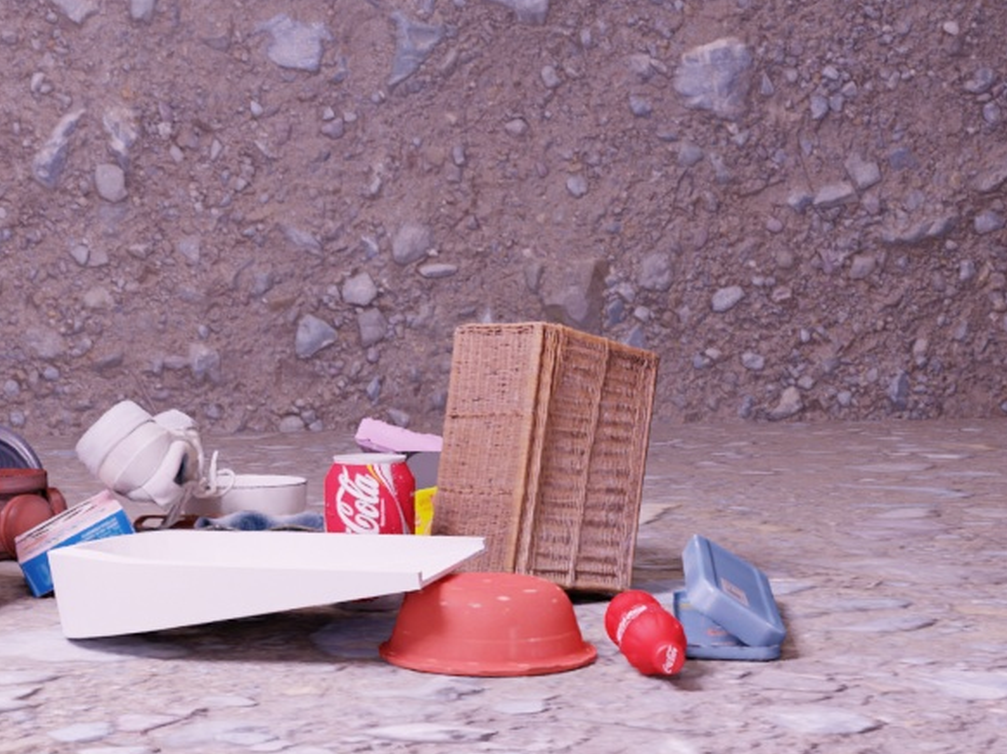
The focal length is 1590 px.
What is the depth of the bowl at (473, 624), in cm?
94.2
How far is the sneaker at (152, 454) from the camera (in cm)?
129.9
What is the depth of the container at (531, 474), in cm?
115.5
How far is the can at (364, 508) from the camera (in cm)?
111.8
